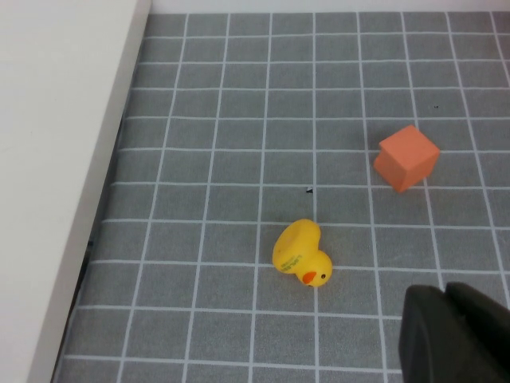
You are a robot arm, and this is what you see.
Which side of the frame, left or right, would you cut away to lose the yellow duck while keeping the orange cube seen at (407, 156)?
left
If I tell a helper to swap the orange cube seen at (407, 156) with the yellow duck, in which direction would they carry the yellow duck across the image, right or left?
right
